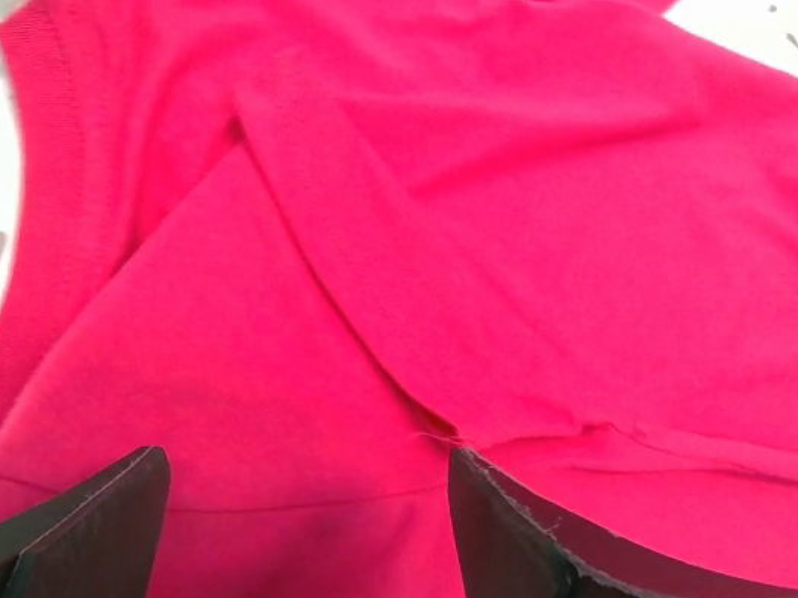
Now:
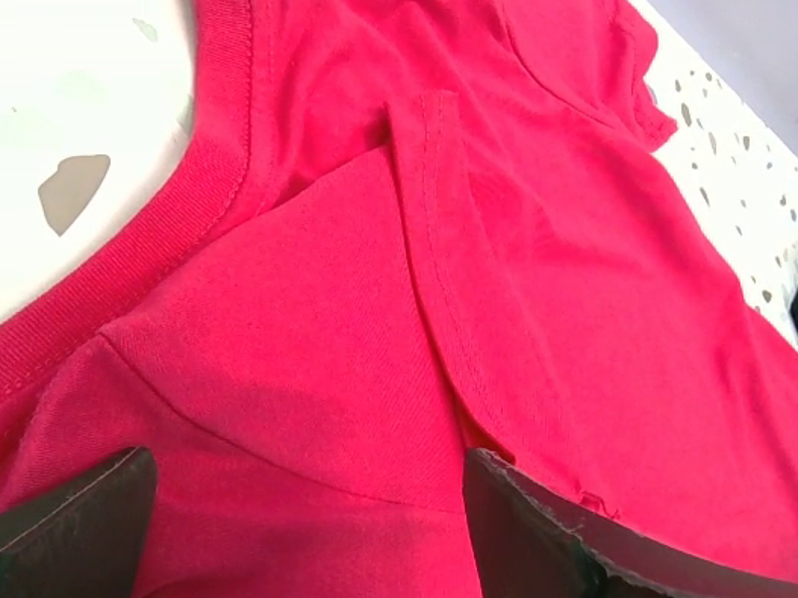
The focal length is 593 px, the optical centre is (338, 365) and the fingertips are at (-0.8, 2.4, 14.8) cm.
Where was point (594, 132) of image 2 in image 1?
[549, 12]
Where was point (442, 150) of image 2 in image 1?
[309, 116]
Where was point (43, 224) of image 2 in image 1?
out of view
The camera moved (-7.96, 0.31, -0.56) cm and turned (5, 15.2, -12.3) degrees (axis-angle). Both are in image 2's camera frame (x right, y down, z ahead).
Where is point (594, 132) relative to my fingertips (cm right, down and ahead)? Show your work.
Match in image 1: (549, 12)
Lens distortion: small
With the camera's turn undone = (549, 12) rotated by (-5, -15.2, 12.3) degrees = (436, 130)
Parallax in x = 436 - 594 = -158 px
Pixels from centre = 436 - 338 = 98 px
Depth = (focal length · move right - pixels from centre · move ahead) / parallax = (593 · (-7.96) - 98 · (-0.56)) / (-158) = (-4720.28 - (-54.88)) / (-158) = -4665.4 / (-158) = 29.5 cm
Right of the camera ≈ 12.9 cm
Down from the camera ≈ -11.8 cm
Offset = (right, down, depth) - fingertips = (12.9, -11.8, 29.5) - (-0.8, 2.4, 14.8) = (13.7, -14.2, 14.7) cm
Between the fingers? no
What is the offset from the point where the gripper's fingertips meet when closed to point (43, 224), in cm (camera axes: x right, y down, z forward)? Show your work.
Match in image 1: out of view, so can't triangulate
Depth by eye ≈ 14.9 cm
Right of the camera = (x - centre x) · depth / focal length = (43 - 338) · 14.9 / 593 = -7.4 cm
Down from the camera = (y - centre y) · depth / focal length = (224 - 365) · 14.9 / 593 = -3.5 cm
Offset = (right, down, depth) - fingertips = (-7.4, -3.5, 14.9) - (-0.8, 2.4, 14.8) = (-6.6, -5.9, 0.1) cm
Between the fingers? no
